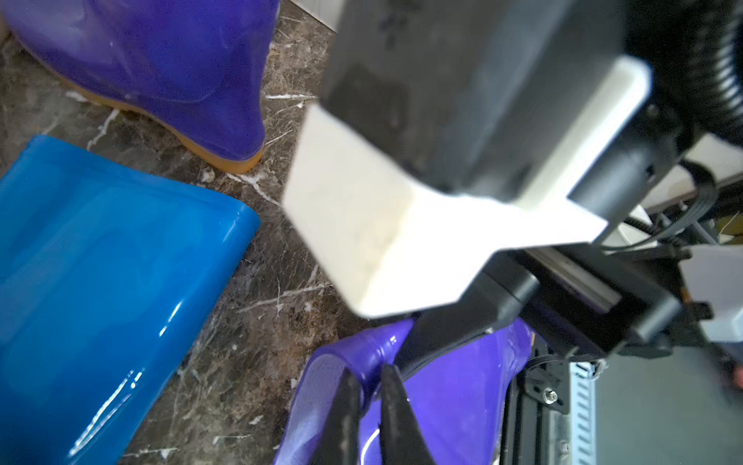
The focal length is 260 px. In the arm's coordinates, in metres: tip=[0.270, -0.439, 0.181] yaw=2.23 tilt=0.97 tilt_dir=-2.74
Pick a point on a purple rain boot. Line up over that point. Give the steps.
Purple rain boot: at (168, 60)
Spot straight below the gripper: (368, 379)
Error right in the picture ≈ -0.123 m
Error up in the picture ≈ 0.174 m
Picture right, in the arm's axes = (cos(yaw), sin(yaw)) = (cos(2.23), sin(2.23)) = (-0.612, 0.790)
Picture up, in the arm's axes = (-sin(yaw), cos(yaw)) = (-0.790, -0.612)
Move = error right * picture right + error up * picture up = -0.123 * (-0.612, 0.790) + 0.174 * (-0.790, -0.612) = (-0.062, -0.204) m
Goal = tip + move = (0.270, -0.439) + (-0.062, -0.204) = (0.208, -0.643) m
Length of the move = sqrt((-0.062)^2 + (-0.204)^2) = 0.213 m
Lined up already (within 0.02 m)? 0.213 >= 0.02, so no
